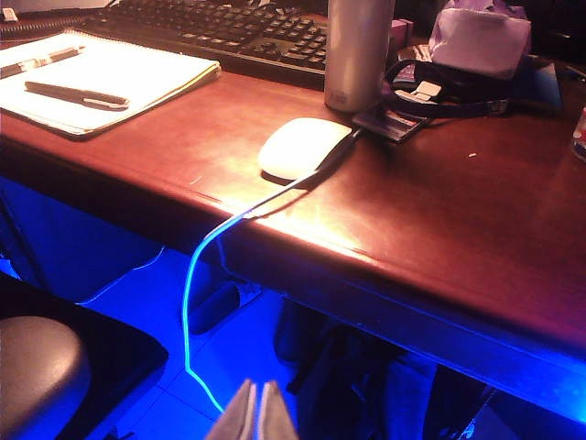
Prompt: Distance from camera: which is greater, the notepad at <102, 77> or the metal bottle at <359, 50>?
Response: notepad

